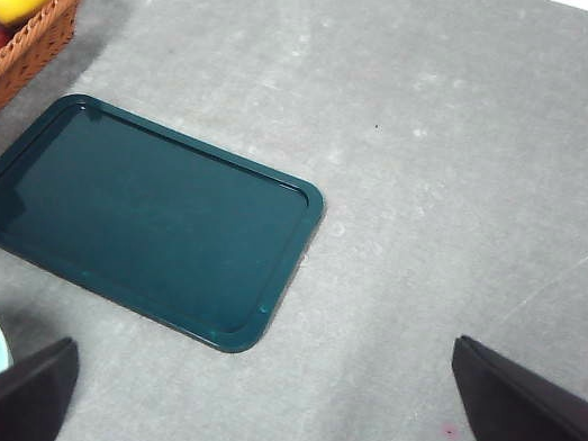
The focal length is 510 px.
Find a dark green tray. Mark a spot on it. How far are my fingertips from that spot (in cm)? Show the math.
Where the fingertips would meet: at (269, 353), depth: about 12.3 cm
Dark green tray: at (190, 233), depth: about 40.9 cm
Ahead = object depth - fingertip depth = 40.9 - 12.3 = 28.6 cm
Right of the fingertips: about -6.1 cm
Down from the fingertips: about -2.8 cm
Distance = sqrt(ahead^2 + right^2 + down^2) = sqrt(28.6^2 + (-6.1)^2 + (-2.8)^2) = 29.4 cm
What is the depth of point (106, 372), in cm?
35.1
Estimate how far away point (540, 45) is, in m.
0.56
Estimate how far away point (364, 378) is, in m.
0.36
